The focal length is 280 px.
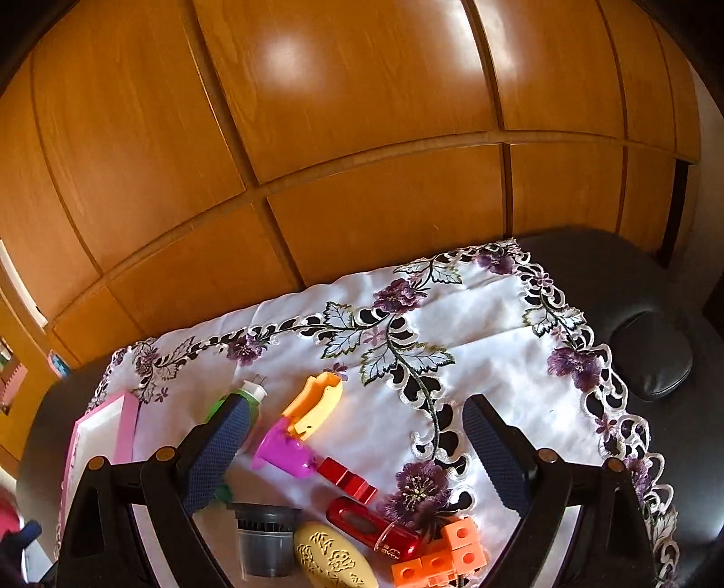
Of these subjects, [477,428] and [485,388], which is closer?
[477,428]

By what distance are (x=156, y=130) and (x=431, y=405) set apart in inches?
19.42

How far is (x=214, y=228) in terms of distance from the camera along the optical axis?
0.374 meters

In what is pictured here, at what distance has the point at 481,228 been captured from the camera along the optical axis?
420 millimetres

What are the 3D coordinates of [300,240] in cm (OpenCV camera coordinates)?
(-8.5, -11.6, 40.9)

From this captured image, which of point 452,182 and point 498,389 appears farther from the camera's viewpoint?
point 452,182

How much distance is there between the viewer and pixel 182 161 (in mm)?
297

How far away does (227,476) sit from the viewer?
0.703 ft

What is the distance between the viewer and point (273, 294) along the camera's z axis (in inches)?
18.32

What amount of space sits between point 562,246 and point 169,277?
25.72 inches

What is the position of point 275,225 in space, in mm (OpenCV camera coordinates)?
(-121, -135, 390)

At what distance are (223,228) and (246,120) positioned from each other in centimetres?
16.8

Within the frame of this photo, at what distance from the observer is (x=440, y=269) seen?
0.359 m

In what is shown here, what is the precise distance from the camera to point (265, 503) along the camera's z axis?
19.0 centimetres

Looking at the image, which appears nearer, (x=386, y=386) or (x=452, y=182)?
(x=386, y=386)

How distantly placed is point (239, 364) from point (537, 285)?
385 mm

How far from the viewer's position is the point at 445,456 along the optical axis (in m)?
0.190
